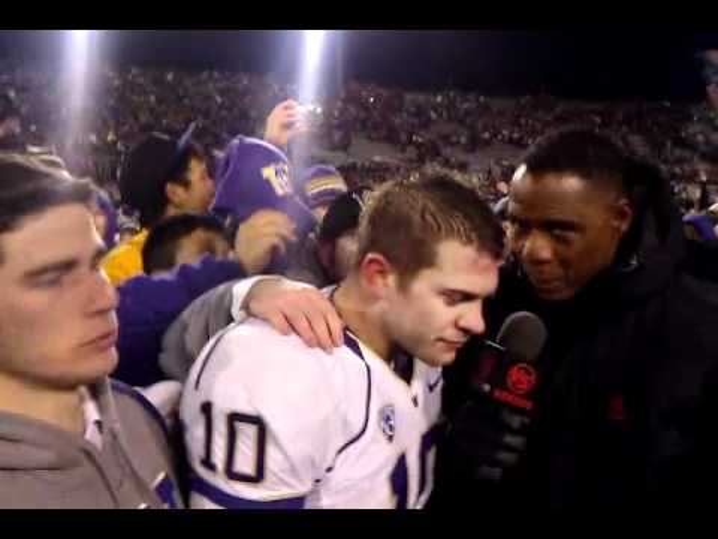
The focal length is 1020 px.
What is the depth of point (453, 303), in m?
1.301
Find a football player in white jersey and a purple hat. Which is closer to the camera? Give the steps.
Football player in white jersey: at (358, 385), depth: about 124.1 cm
Purple hat: at (258, 183), depth: about 205.0 cm
Compare the depths: 124.1 < 205.0
Closer: football player in white jersey
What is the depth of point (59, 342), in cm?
111.9
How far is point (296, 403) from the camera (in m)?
1.158
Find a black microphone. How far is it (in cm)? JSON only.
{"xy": [500, 399], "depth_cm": 134.1}
